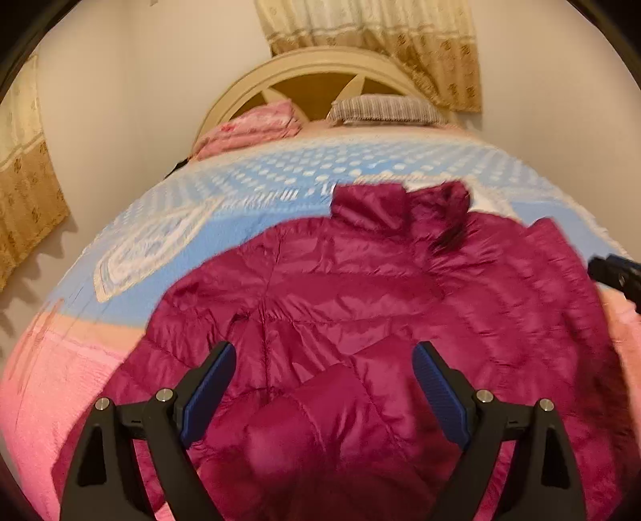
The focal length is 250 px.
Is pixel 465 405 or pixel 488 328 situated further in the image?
pixel 488 328

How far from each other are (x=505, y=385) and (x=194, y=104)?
6.947ft

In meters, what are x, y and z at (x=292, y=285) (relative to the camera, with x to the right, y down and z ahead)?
(-0.029, 0.009, 0.232)

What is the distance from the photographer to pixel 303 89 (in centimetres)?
125.5

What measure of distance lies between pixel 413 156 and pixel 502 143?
1.499m

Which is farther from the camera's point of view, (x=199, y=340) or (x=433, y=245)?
(x=433, y=245)

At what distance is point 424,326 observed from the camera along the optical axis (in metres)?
0.178

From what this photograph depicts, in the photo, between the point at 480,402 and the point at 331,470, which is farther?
the point at 331,470

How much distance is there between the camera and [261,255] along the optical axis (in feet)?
0.905

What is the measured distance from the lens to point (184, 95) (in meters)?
1.268

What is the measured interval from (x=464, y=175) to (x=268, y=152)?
0.706 meters

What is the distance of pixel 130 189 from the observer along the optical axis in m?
1.427

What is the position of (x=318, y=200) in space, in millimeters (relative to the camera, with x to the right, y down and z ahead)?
(-9, -137, 438)

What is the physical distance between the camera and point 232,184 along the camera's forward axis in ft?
1.996

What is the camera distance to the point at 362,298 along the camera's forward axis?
0.213m

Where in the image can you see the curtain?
(28, 209)

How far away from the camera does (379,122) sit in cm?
109.6

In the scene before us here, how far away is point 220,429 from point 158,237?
45.6cm
